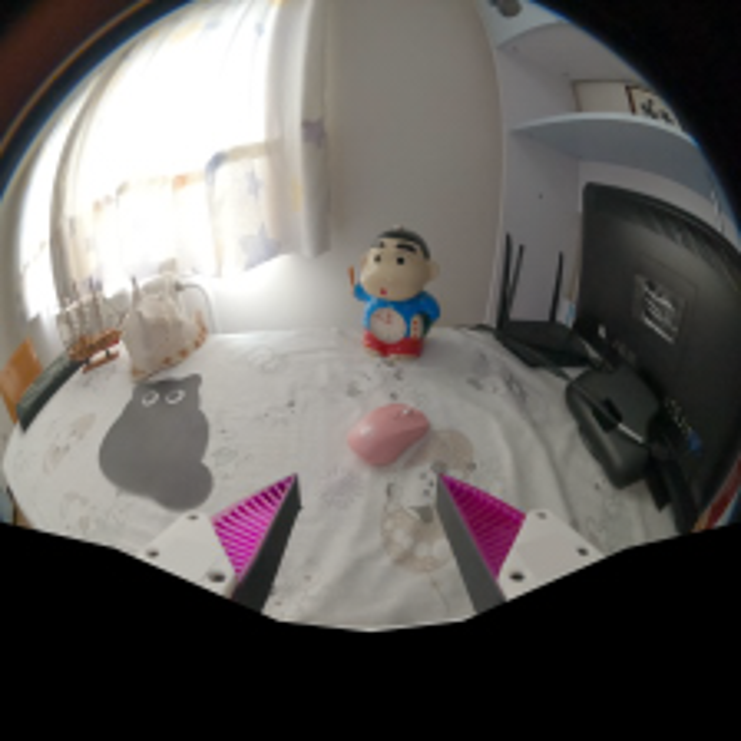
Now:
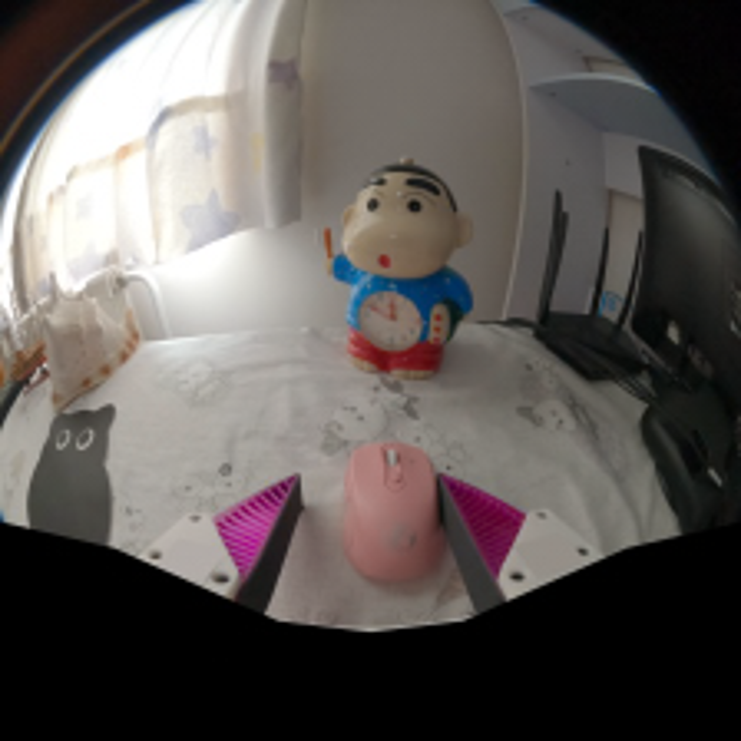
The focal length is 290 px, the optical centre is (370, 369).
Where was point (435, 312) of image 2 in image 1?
[413, 319]
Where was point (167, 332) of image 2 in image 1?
[218, 330]
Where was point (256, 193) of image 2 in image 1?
[295, 228]
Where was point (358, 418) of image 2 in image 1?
[368, 379]
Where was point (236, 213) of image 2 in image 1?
[279, 240]
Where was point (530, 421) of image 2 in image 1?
[474, 387]
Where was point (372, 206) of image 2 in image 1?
[376, 260]
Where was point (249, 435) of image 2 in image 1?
[304, 387]
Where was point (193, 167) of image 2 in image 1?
[247, 205]
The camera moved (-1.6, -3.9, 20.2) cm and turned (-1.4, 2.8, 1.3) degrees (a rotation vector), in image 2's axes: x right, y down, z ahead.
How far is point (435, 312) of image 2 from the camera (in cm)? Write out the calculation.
Match in image 1: (413, 319)
Lens distortion: small
Without the rotation = (413, 319) rotated by (1.4, -2.8, -1.3) degrees = (398, 311)
Disparity in x = 398 - 435 = -37 px
Pixels from centre = 398 - 370 = 28 px
Depth = (focal length * move right - pixels from centre * move ahead) / disparity = (290 * (-1.6) - 28 * 20.2) / (-37) = (-464 - 565.6) / (-37) = -1029.6 / (-37) = 27.8 cm
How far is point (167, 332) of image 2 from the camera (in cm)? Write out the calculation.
Match in image 1: (218, 330)
Lens distortion: too large to triangulate
Estimated depth ≈ 58.6 cm
